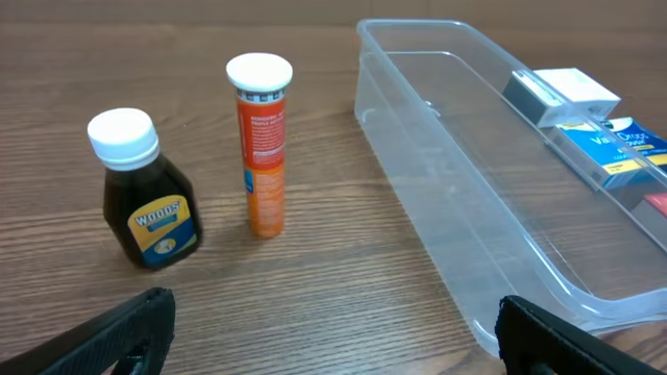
**If the container at 445,147 were pushed directly toward the centre of the photo, which way would it move in the image, left or right?**
Left

**Panning which way, left or right, would be sensible if you want the container at 445,147 centred in the shot?**
Right

